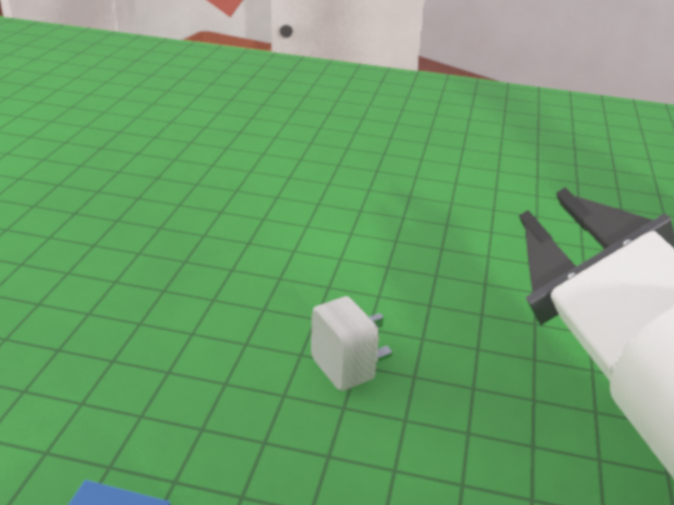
Prompt: Guess how far the spot at pixel <173, 421> is from the lens. I need it in centimetres.
Response: 42.6 centimetres

Prompt: Tell me if the plug at pixel <347, 343> is farther away than the spot at pixel <359, 299>.
Response: No

Prompt: Using depth, how far is the plug at pixel <347, 343> from the spot at pixel <173, 421>? I need it in centimetres.
Response: 10.8 centimetres

